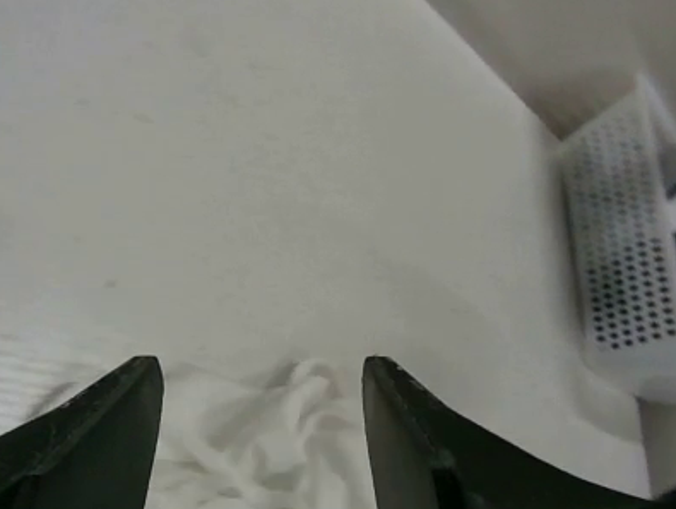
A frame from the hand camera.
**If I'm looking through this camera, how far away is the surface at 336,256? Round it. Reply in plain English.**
Depth: 41 cm.

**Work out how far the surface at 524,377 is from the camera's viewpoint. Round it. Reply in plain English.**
I'd say 58 cm.

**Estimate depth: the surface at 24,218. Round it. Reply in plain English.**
Its depth is about 26 cm.

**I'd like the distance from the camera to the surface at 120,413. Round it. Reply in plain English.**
I'd say 11 cm.

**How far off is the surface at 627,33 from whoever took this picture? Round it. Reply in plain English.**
About 70 cm from the camera.

